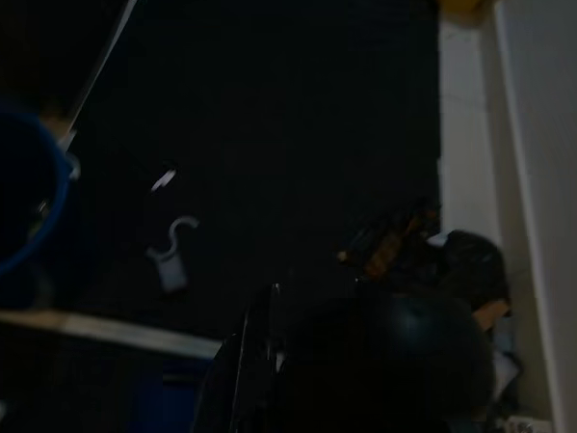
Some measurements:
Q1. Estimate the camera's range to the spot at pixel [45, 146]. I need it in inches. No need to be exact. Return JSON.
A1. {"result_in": 22}

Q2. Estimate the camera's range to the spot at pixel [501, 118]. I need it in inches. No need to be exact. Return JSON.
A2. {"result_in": 40}

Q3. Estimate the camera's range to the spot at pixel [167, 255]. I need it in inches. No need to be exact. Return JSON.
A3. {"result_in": 30}

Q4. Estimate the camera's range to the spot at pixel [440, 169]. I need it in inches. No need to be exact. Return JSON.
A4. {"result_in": 39}

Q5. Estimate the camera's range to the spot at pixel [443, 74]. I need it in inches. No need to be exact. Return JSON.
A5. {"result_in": 44}

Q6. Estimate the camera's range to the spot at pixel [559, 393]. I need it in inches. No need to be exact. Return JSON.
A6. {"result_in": 29}

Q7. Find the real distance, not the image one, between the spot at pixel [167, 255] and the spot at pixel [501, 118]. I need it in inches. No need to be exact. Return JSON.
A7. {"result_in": 36}

